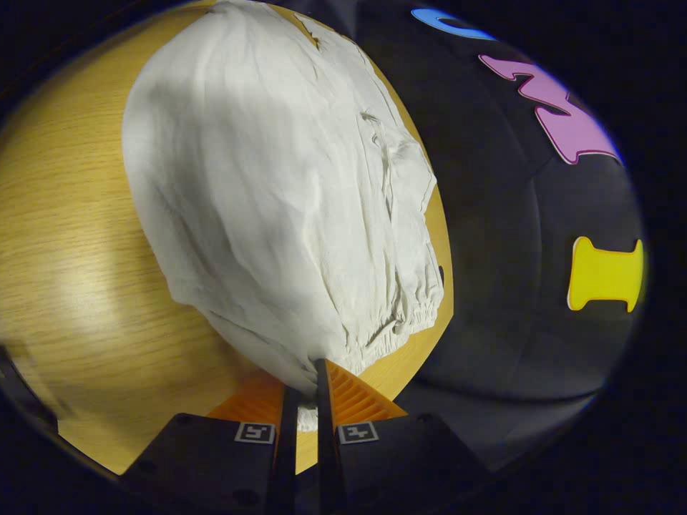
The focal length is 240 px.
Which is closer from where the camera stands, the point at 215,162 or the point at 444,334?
the point at 215,162

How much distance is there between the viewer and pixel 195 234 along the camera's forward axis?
8.9cm

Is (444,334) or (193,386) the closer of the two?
(193,386)

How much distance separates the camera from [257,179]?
0.11 meters

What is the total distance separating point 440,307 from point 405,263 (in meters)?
0.24

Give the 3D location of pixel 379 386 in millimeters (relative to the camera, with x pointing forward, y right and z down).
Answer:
(224, 49, 167)

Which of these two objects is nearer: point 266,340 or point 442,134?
point 266,340

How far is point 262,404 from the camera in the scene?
0.08 metres

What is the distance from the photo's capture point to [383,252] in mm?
197

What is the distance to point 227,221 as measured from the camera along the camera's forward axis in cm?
9.7

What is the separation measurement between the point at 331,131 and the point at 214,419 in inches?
8.56

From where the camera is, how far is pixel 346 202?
0.537 ft

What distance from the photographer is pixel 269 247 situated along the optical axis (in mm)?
111

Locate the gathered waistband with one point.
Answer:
(395, 330)

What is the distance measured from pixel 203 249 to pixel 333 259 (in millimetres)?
82

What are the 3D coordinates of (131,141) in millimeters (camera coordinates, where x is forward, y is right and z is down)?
(60, -100, -69)

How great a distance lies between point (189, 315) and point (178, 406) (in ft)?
0.20

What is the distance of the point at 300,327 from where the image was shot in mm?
125
